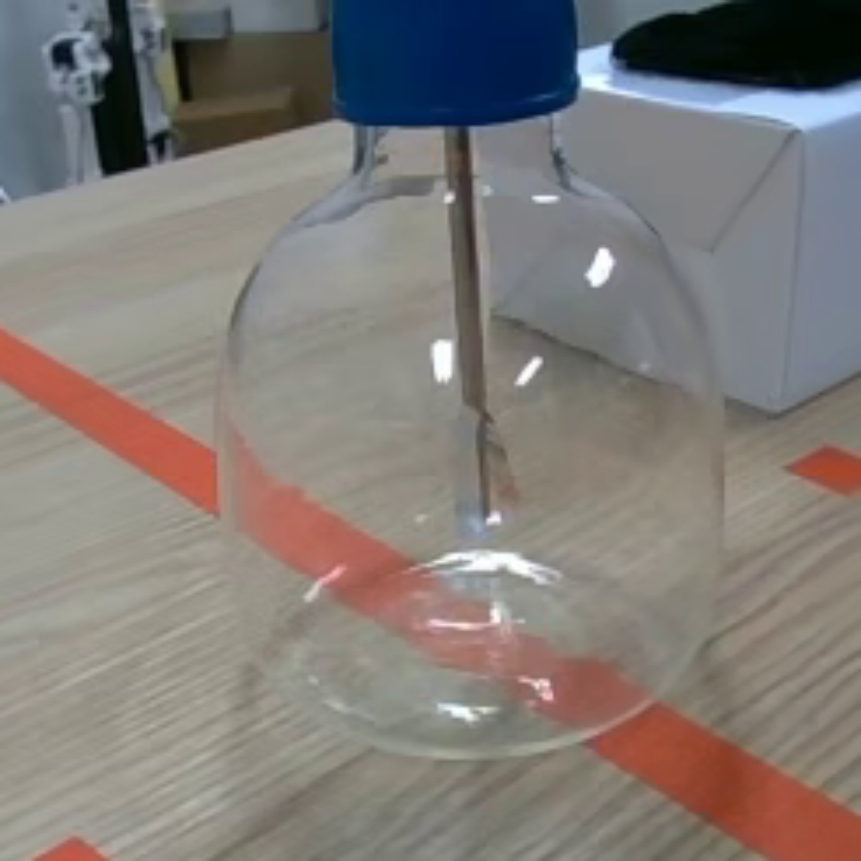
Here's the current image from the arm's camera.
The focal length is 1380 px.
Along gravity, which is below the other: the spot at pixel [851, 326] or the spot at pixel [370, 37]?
the spot at pixel [851, 326]
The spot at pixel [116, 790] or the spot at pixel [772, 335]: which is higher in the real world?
the spot at pixel [772, 335]
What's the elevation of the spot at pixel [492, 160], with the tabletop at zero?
4.2 inches
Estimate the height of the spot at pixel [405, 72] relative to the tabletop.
4.7 inches
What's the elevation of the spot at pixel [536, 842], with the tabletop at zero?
0.0 inches
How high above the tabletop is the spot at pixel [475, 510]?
2.4 inches
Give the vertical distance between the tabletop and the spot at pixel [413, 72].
4.7 inches
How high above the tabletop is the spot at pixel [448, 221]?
3.9 inches
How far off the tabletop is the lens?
6.4 inches
